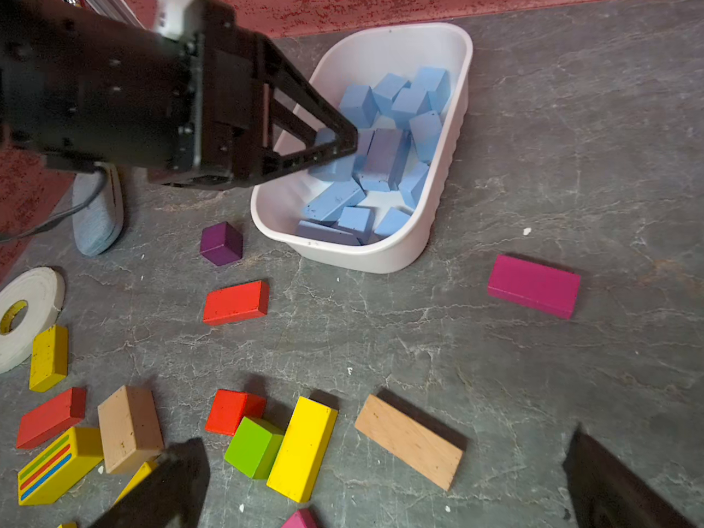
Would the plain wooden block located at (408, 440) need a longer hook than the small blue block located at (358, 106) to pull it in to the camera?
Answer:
no
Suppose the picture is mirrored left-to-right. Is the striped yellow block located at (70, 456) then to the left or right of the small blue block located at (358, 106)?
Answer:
right
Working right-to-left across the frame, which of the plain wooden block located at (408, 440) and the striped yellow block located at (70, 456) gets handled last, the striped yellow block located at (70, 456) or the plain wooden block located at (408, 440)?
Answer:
the striped yellow block
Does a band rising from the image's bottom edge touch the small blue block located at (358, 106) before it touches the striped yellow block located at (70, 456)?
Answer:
no
